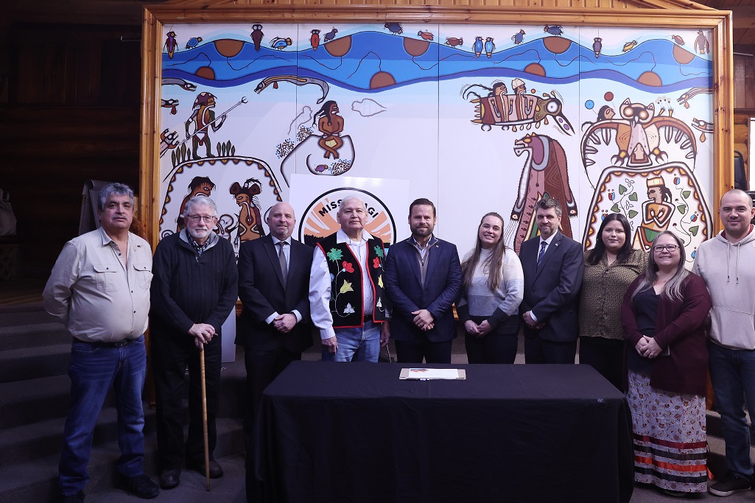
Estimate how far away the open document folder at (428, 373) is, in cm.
266.4
